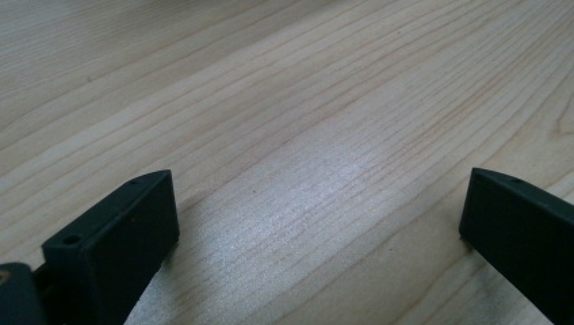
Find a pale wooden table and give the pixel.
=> [291, 102]
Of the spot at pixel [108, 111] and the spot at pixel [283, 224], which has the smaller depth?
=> The spot at pixel [283, 224].
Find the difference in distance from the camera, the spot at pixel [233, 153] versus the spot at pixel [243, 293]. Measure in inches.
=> 1.1 inches.
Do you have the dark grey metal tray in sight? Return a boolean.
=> False
